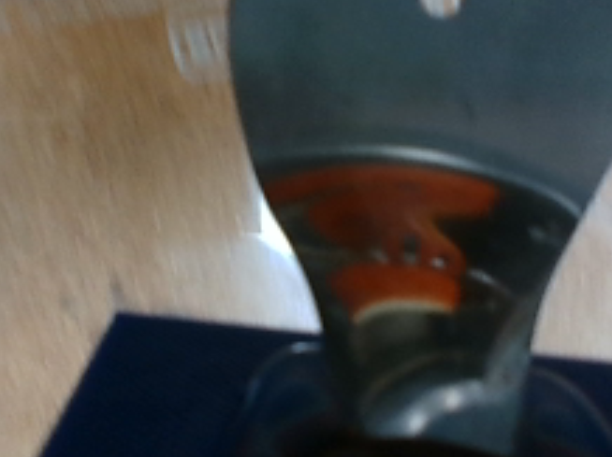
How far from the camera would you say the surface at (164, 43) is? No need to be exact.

23 centimetres

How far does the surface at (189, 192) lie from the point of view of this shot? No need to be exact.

24 centimetres

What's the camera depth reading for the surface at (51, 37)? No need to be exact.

22 centimetres

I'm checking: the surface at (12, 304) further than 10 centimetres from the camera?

Yes

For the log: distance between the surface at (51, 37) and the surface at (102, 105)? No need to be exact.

2 centimetres

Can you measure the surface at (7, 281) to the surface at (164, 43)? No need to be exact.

7 centimetres

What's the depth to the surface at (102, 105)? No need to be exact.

23 centimetres

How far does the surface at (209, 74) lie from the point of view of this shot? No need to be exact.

23 centimetres

